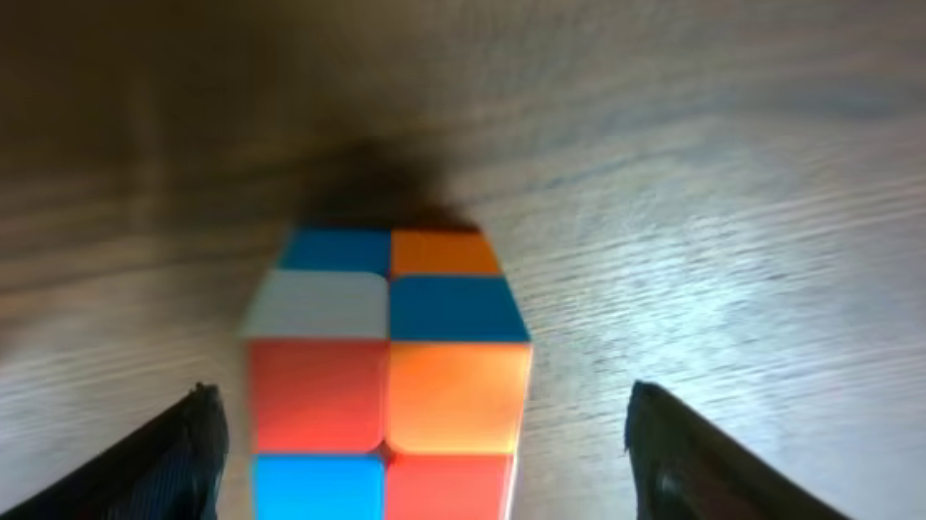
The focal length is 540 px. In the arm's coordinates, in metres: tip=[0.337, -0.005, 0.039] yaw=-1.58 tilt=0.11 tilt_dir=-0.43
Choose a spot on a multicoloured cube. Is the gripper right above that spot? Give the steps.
Multicoloured cube: pixel (386, 335)
Spot straight below the gripper: (411, 417)
Gap right in the picture ≈ -0.004 m
Gap up in the picture ≈ 0.016 m
Picture right, in the arm's axes = (cos(yaw), sin(yaw)) = (cos(-1.58), sin(-1.58)) = (-0.009, -1.000)
Picture up, in the arm's axes = (-sin(yaw), cos(yaw)) = (1.000, -0.009)
Move = gap right × picture right + gap up × picture up = -0.004 × (-0.009, -1.000) + 0.016 × (1.000, -0.009) = (0.016, 0.004) m
Goal = tip + move = (0.337, -0.005) + (0.016, 0.004) = (0.353, -0.001) m
Distance to move = √(0.016² + 0.004²) = 0.016 m
Lined up (within 0.02 m)? 0.016 < 0.02, so yes
